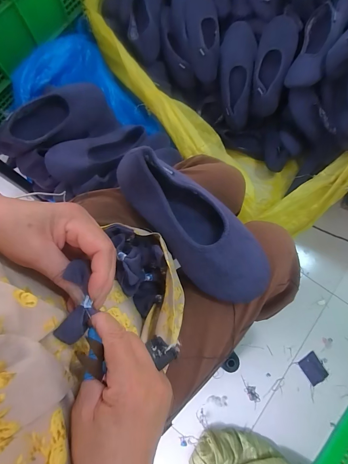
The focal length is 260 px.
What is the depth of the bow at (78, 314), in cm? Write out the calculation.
Edge pixels: (83, 260), (70, 344)
Actual size parallel to the image plane: about 7.5 cm
Size in pixels = sqrt((83 - 70)^2 + (344 - 260)^2) = 85 px
Distance from the camera = focal length * actual size / size in pixels = 260 * 7.5 / 85 = 22.9 cm
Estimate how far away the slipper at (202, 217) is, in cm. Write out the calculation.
Edge pixels: (127, 151), (255, 298)
Actual size parallel to the image plane: about 25.5 cm
Size in pixels = sqrt((255 - 127)^2 + (298 - 151)^2) = 195 px
Distance from the camera = focal length * actual size / size in pixels = 260 * 25.5 / 195 = 34.0 cm
